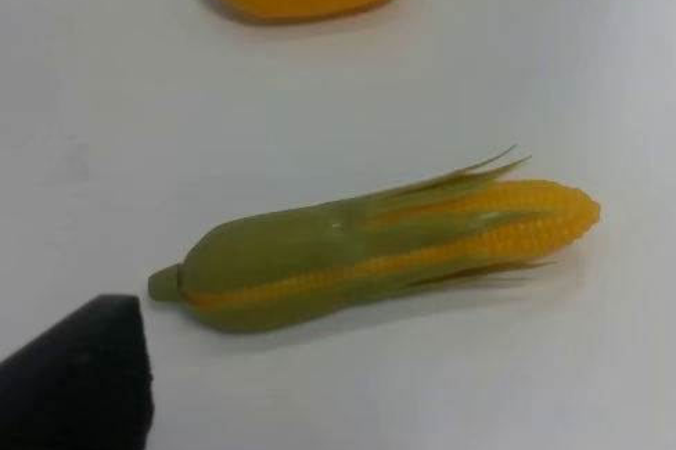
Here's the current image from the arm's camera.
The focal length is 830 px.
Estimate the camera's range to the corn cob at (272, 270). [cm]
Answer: 36.0 cm
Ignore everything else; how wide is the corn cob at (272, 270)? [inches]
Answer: 1.8 in
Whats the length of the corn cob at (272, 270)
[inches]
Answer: 7.8 in
